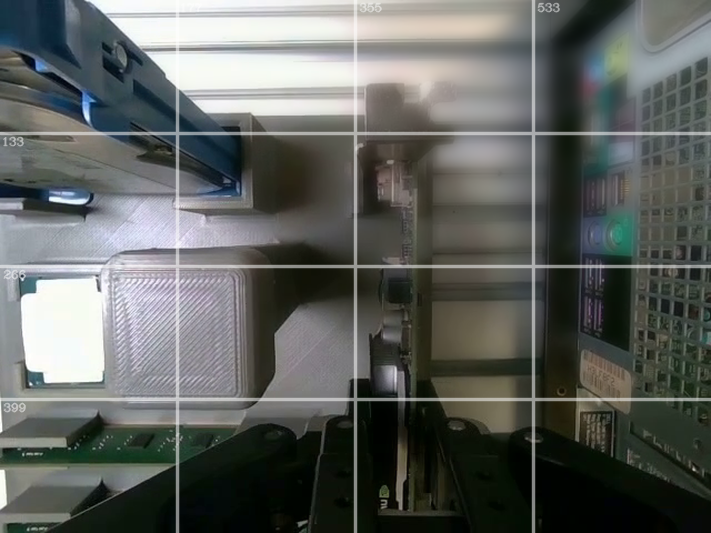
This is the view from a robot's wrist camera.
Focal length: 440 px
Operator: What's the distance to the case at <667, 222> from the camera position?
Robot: The distance from the camera to the case at <667, 222> is 146 millimetres.
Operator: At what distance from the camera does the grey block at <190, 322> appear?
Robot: In camera coordinates, the grey block at <190, 322> has a depth of 75 millimetres.
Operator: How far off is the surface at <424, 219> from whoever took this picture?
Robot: The depth of the surface at <424, 219> is 207 millimetres.
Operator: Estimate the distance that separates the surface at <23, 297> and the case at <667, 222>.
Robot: The distance from the surface at <23, 297> to the case at <667, 222> is 268 millimetres.
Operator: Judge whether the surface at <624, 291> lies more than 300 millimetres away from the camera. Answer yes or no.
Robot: No
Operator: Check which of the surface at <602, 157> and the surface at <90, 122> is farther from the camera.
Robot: In this photo, of the surface at <602, 157> and the surface at <90, 122>, the more distant one is the surface at <602, 157>.
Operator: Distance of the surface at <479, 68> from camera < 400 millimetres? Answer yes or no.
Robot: Yes
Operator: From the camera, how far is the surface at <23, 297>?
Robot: The camera is separated from the surface at <23, 297> by 202 millimetres.
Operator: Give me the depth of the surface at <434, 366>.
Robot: The distance from the camera to the surface at <434, 366> comes out to 226 millimetres.
